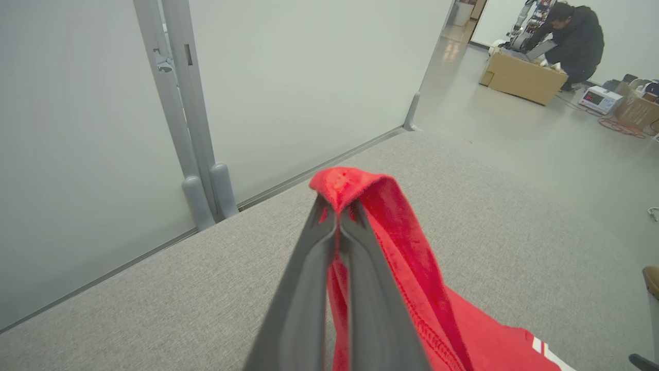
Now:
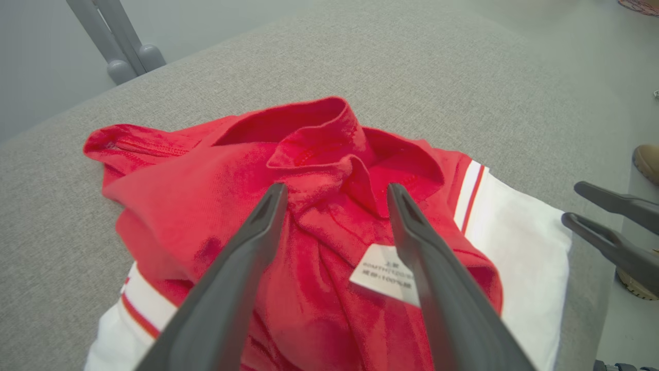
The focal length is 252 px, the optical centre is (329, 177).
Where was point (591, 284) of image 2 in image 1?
out of view
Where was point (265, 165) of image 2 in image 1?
out of view
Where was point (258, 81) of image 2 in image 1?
hidden
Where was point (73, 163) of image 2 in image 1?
[209, 325]
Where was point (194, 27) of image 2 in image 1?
[258, 149]
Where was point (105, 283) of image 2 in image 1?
out of view
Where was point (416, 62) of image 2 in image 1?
[467, 225]
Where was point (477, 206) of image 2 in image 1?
out of view
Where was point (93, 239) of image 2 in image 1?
out of view
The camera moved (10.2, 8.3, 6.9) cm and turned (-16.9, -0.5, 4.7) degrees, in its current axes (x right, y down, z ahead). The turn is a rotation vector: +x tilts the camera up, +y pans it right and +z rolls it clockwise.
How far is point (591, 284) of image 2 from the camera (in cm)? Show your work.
In image 1: out of view, so can't triangulate
Depth by eye ≈ 19.4 cm
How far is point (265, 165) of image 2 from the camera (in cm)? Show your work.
In image 1: out of view, so can't triangulate
Depth by eye ≈ 11.6 cm
